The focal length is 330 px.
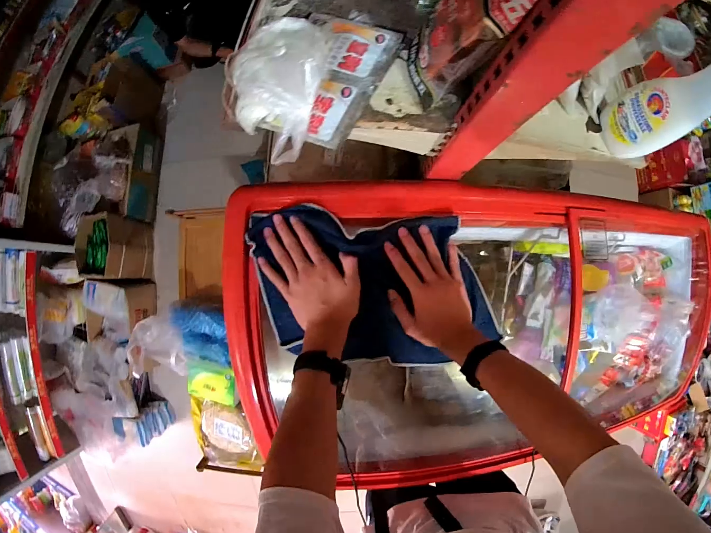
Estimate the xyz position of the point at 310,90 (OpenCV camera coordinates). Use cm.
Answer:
(-5.0, -16.5, 27.5)

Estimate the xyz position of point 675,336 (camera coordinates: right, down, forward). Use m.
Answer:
(0.904, 0.213, 0.575)

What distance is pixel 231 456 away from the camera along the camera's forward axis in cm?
71.9

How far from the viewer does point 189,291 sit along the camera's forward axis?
2.551 ft

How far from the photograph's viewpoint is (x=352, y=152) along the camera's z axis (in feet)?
2.266

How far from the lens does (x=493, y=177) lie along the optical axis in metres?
0.713

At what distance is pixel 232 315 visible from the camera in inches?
19.11

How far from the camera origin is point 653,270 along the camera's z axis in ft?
2.051

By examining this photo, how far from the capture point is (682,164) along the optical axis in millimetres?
1035

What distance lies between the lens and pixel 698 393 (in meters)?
0.959

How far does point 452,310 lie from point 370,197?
0.228 metres

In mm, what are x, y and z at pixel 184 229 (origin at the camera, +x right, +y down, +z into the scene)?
(-453, -94, 765)

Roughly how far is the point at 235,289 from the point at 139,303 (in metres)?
1.178

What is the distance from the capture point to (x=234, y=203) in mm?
501

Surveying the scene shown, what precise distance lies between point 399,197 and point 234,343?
36.0 centimetres

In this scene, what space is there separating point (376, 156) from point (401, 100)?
0.371 metres

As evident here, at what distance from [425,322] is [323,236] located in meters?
0.199

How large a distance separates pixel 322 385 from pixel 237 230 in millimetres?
268
